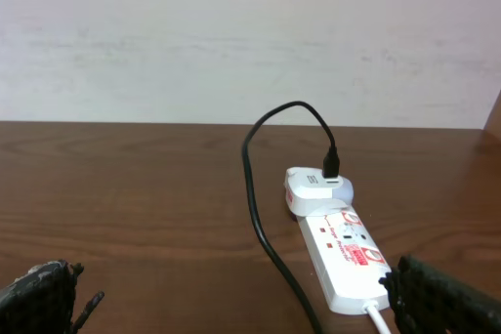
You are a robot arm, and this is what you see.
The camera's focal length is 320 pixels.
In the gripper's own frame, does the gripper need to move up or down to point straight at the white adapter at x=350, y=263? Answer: down
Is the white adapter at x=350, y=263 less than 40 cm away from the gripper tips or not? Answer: yes
